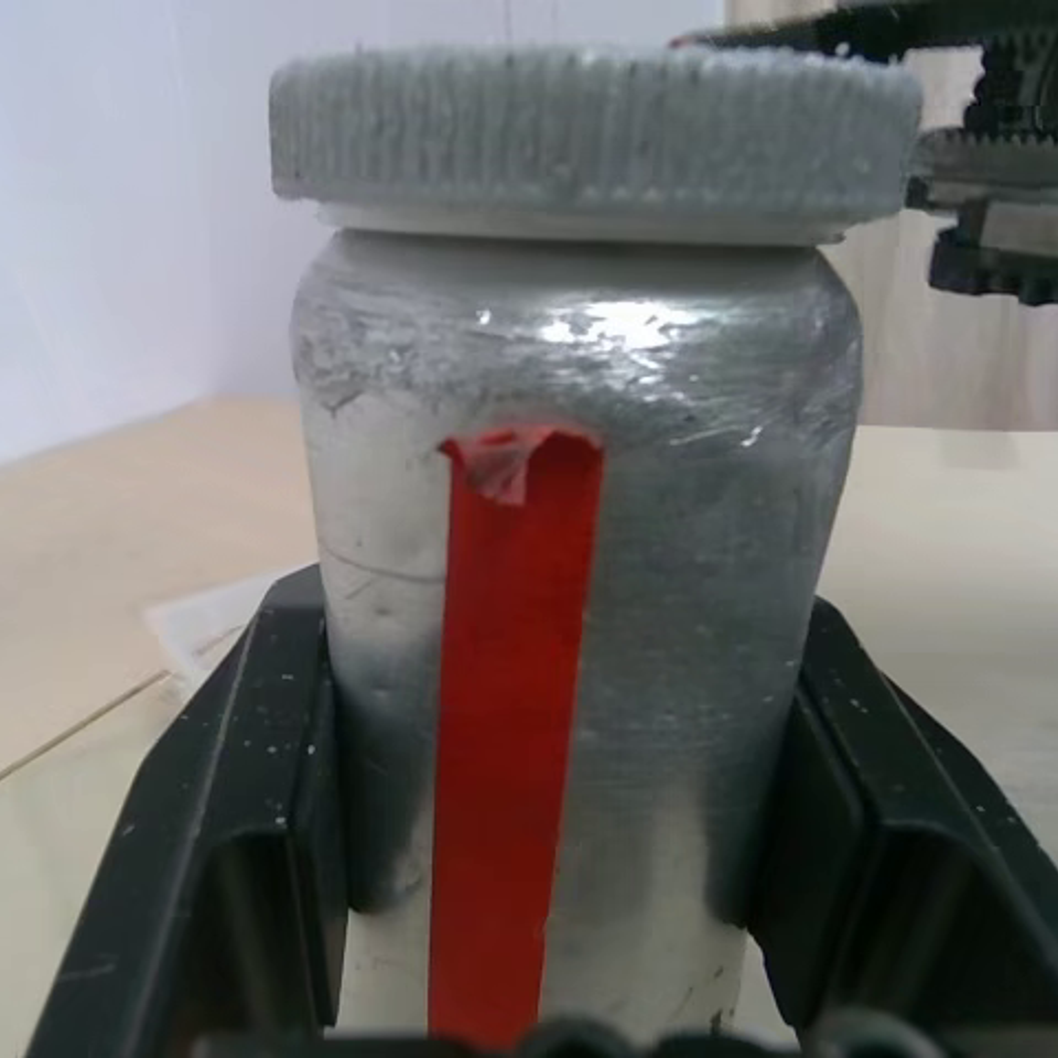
- Tell me the width of the lid in the real world.
- 1 cm
- Whats the length of the lid
- 4 cm
